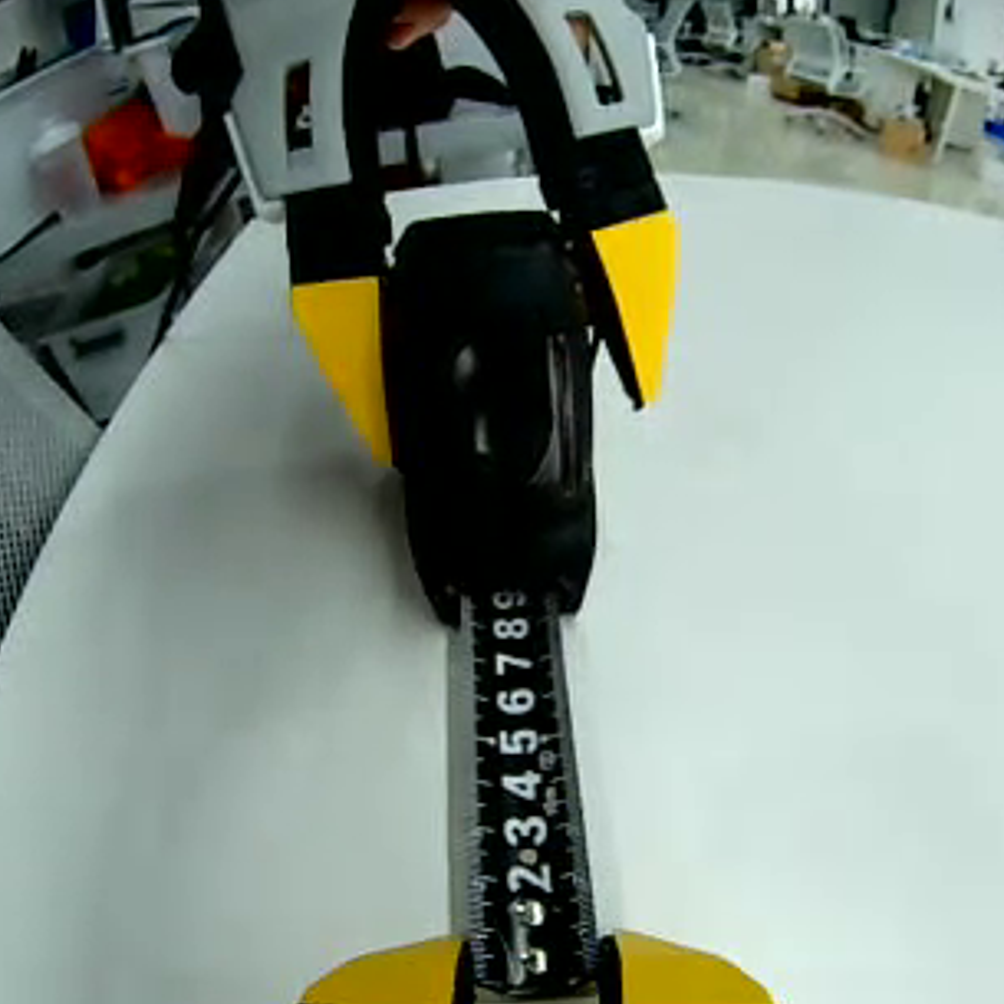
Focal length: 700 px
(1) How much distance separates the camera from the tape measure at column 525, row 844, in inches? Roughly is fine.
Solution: About 5 in.
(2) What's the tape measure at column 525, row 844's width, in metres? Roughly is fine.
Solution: About 0.02 m.
